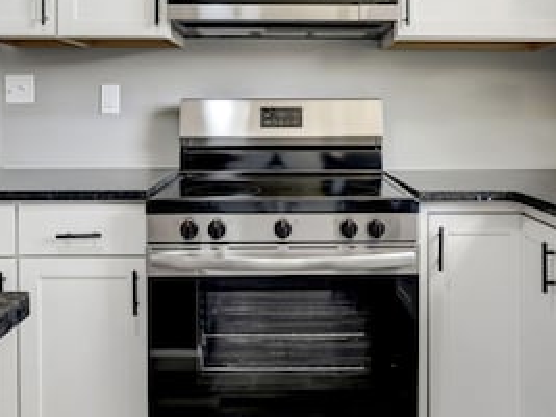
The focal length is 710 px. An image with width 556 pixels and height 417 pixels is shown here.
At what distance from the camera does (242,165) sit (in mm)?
2570

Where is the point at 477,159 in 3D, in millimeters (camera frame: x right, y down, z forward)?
(759, -189, 2680)

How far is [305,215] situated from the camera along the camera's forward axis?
201 cm

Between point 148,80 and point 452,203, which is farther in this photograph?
point 148,80

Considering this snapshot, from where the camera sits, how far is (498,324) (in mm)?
2142

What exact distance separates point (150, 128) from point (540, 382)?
62.3 inches

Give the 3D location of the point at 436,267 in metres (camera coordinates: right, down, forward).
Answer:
(0.47, 0.17, 2.12)

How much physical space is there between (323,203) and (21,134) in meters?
1.33

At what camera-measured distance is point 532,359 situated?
209 centimetres

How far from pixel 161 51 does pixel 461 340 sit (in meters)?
1.47

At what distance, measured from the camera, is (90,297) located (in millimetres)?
2164

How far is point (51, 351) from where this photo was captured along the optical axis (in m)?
2.18

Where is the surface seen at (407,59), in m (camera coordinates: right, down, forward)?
(0.49, -0.56, 2.63)

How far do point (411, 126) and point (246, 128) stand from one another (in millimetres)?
628

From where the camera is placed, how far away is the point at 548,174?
98.7 inches

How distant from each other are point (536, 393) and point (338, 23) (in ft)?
4.13

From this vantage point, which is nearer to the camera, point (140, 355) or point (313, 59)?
point (140, 355)

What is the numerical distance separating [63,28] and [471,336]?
1609 millimetres

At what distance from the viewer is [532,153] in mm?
2684

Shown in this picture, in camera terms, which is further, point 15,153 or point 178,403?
point 15,153

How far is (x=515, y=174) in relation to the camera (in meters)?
2.52
